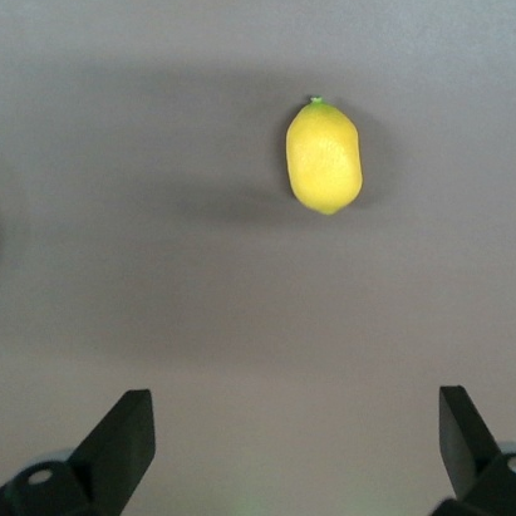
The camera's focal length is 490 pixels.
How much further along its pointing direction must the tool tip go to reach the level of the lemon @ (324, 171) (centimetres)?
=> 21.2 cm more.
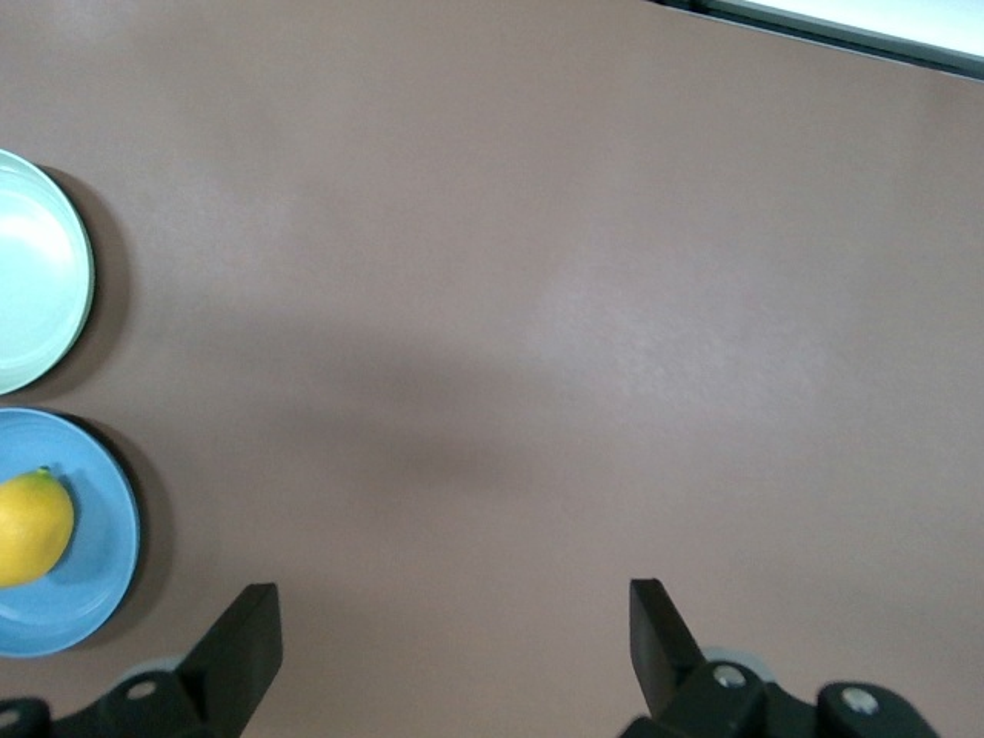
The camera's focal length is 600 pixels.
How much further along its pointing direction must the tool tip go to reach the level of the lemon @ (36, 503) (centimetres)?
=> 27.1 cm more.
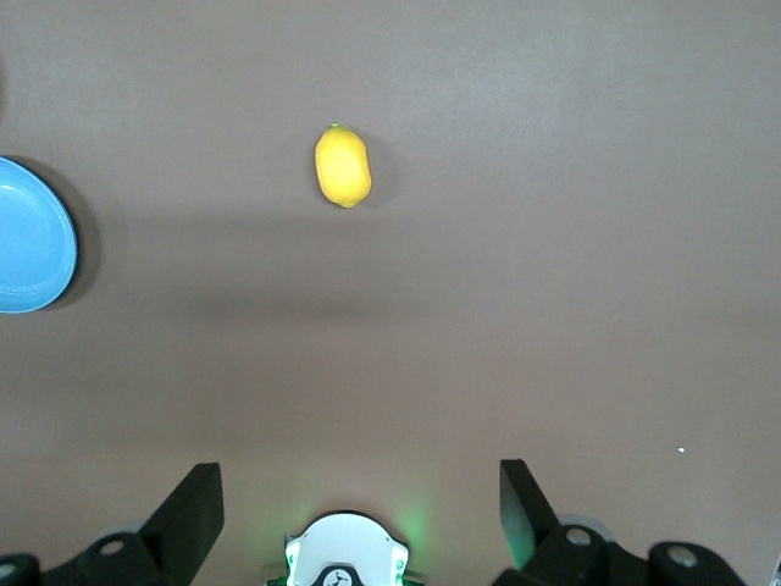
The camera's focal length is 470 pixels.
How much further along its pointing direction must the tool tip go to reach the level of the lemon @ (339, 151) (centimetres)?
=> 36.1 cm more.
